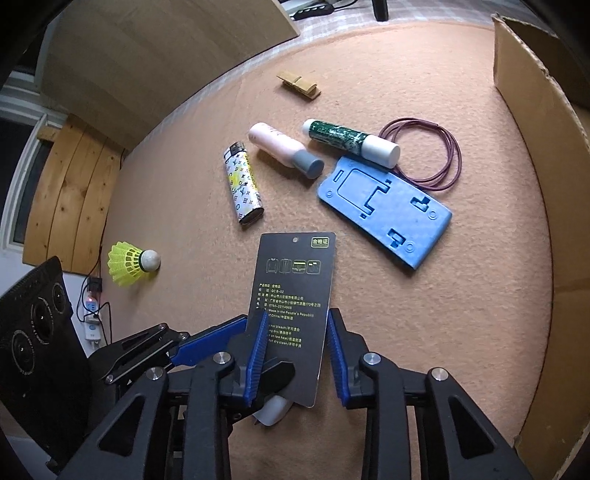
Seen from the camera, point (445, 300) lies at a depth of 0.097 m.
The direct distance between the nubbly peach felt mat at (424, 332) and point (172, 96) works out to 0.497 m.
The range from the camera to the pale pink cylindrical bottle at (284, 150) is 0.141 m.
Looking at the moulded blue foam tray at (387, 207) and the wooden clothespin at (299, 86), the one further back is the wooden clothespin.
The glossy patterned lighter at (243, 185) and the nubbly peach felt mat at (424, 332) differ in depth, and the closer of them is the nubbly peach felt mat.
